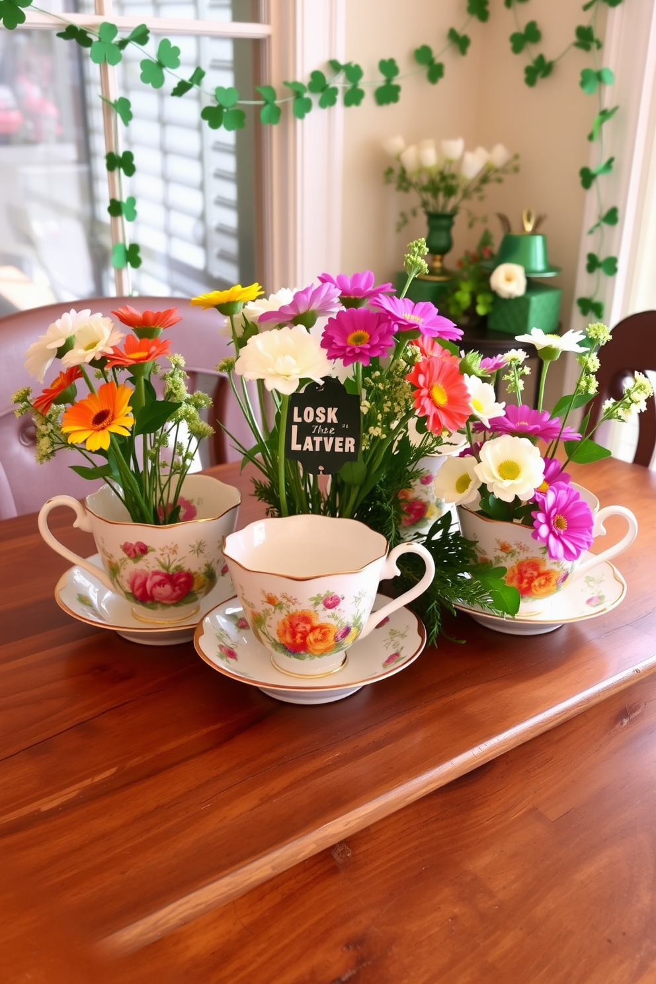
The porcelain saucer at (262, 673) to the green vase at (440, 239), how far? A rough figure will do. The distance of the porcelain saucer at (262, 673) from the green vase at (440, 239) is about 114 centimeters.
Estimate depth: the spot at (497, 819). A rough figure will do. The camera sees the spot at (497, 819) at a depth of 74 centimeters.
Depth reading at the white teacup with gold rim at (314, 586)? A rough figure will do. From where the picture was taken, the white teacup with gold rim at (314, 586) is about 72 centimeters away.
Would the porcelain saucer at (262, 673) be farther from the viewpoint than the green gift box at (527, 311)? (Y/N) N.
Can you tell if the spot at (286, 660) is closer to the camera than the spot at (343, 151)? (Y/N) Y.
